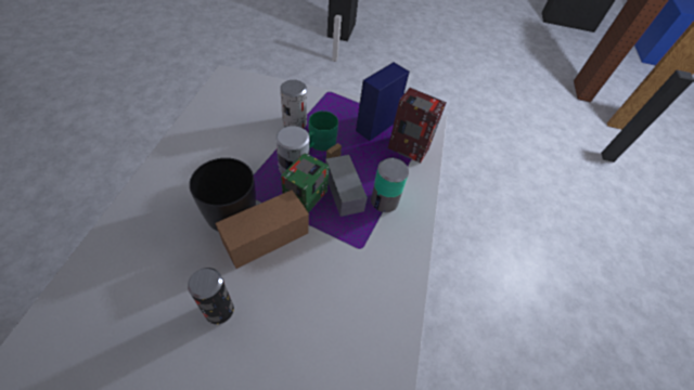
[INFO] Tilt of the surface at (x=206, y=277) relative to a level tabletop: 0°
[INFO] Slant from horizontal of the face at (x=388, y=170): 1°
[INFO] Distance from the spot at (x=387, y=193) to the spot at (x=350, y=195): 8.1 cm
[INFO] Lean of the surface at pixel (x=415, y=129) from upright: 0°
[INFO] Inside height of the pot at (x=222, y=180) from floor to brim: 10.8 cm
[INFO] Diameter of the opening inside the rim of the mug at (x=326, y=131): 7.1 cm
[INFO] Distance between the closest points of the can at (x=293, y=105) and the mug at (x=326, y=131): 2.8 cm
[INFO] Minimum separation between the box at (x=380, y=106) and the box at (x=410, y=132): 3.4 cm
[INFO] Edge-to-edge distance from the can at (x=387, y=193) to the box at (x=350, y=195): 2.3 cm
